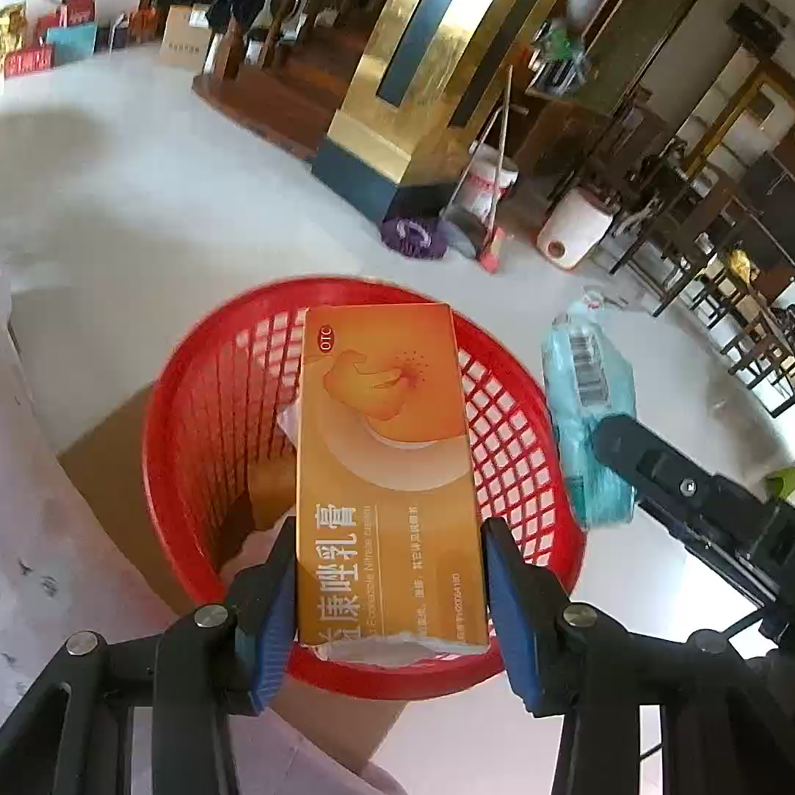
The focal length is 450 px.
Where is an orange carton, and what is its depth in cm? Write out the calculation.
Location: (389, 538)
Endpoints: (298, 488), (473, 481)
Size in pixels = sqrt((473 - 298)^2 + (488 - 481)^2) = 175 px
Physical size ≈ 4.4 cm
Distance = focal length * physical size / size in pixels = 450 * 4.4 / 175 = 11.3 cm
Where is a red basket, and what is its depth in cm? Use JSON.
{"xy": [230, 376], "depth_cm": 21.0}
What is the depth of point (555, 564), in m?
0.199
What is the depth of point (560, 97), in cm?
176.3
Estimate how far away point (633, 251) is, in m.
2.621
